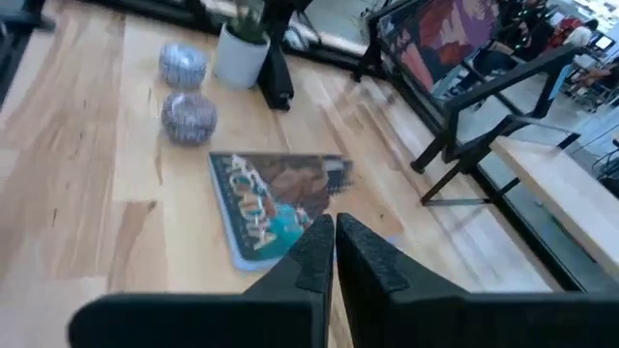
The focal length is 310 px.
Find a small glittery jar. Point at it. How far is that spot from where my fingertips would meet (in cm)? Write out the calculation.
Where the fingertips would meet: at (338, 227), depth ≈ 10.9 cm
Small glittery jar: at (190, 111), depth ≈ 35.5 cm
Ahead = object depth − fingertip depth = 35.5 − 10.9 = 24.6 cm
Right of the fingertips ≈ -14.4 cm
Down from the fingertips ≈ -8.9 cm
Straight-line distance = √(ahead² + right² + down²) = √(24.6² + (-14.4)² + (-8.9)²) = 29.9 cm
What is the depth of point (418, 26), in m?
0.613
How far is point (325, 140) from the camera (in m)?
0.502
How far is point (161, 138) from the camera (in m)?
0.363
